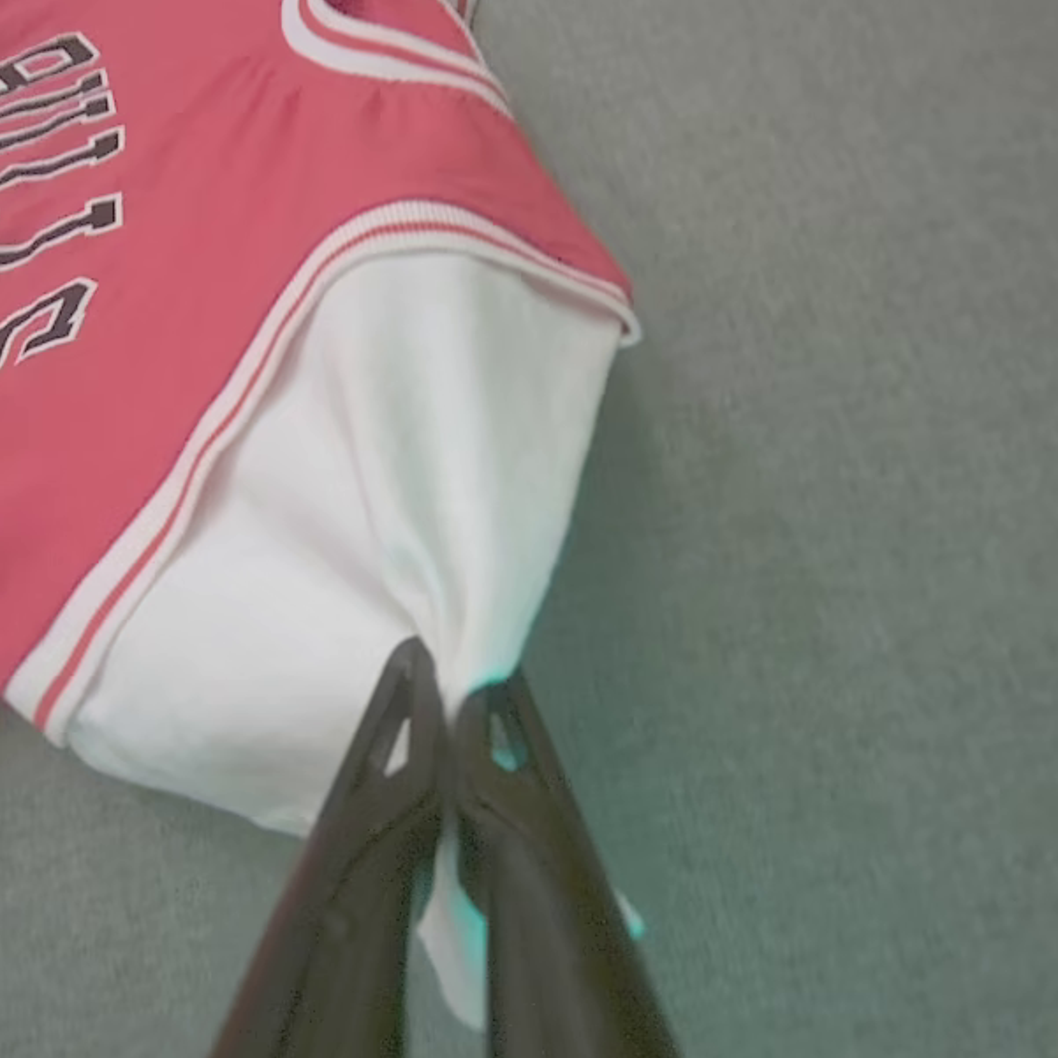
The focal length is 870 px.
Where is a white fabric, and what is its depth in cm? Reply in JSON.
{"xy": [393, 483], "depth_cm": 11.4}
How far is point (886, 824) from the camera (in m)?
0.159
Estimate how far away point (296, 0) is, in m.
0.243
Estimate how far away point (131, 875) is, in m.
0.185
